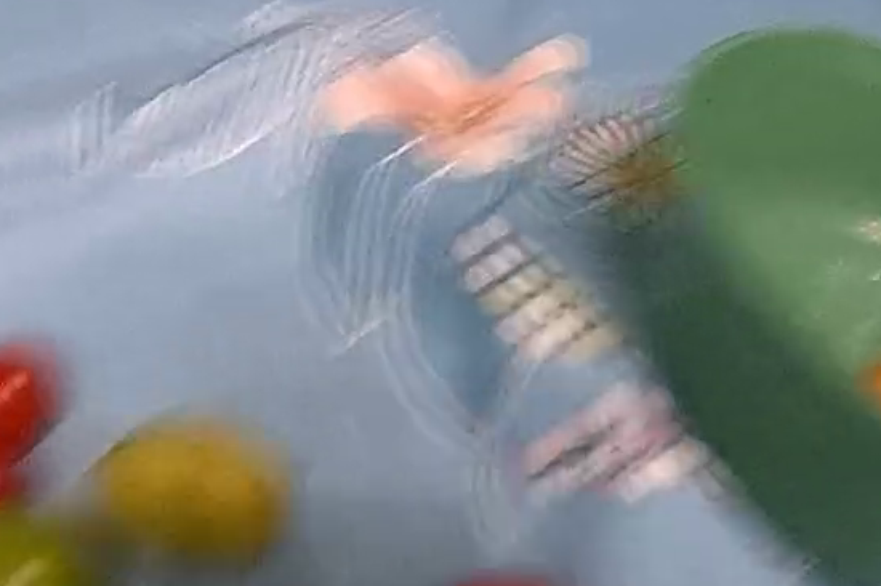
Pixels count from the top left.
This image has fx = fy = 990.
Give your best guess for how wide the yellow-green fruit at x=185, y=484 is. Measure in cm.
roughly 3.1 centimetres

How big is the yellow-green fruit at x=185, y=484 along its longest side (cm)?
roughly 4.4 centimetres

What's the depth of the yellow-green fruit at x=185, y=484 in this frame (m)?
roughly 0.215 metres

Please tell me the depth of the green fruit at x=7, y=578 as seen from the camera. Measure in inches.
roughly 7.7 inches

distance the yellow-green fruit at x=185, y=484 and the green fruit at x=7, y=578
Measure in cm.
roughly 4.5 centimetres

